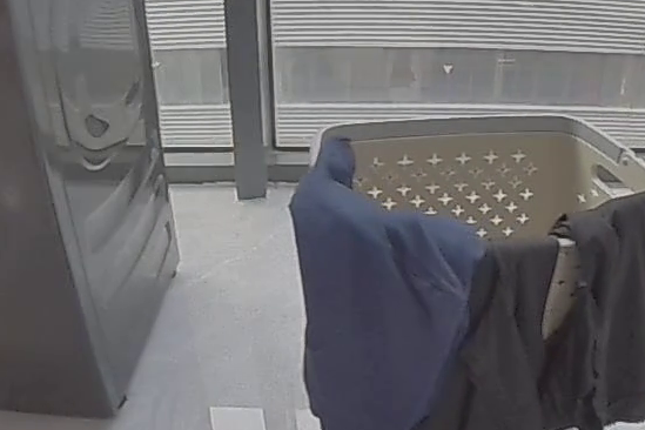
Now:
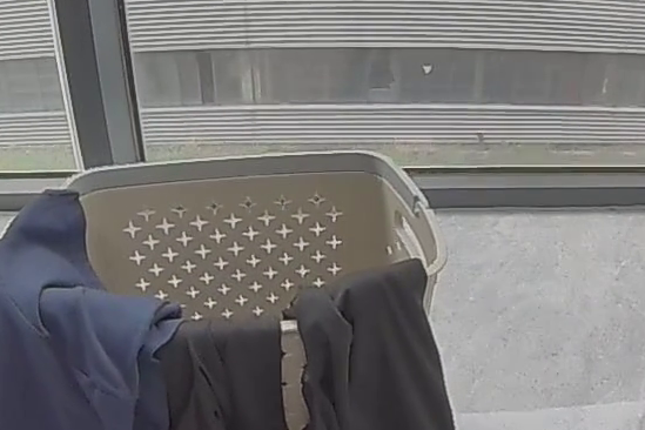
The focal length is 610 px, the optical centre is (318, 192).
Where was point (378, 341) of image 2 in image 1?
[632, 253]
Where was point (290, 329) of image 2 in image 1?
[566, 245]
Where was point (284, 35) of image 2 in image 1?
[416, 22]
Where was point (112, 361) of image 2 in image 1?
[449, 266]
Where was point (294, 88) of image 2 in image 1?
[420, 71]
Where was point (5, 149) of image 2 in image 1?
hidden
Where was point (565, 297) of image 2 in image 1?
out of view
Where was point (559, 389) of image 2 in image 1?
out of view
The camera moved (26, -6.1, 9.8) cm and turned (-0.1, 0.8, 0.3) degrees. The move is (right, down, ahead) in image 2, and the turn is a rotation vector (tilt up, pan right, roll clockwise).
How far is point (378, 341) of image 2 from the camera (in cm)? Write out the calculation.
In image 1: (632, 253)
Lens distortion: too large to triangulate
Depth: about 47.7 cm
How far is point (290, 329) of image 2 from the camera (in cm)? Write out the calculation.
In image 1: (566, 245)
Lens distortion: too large to triangulate
Depth: about 48.7 cm
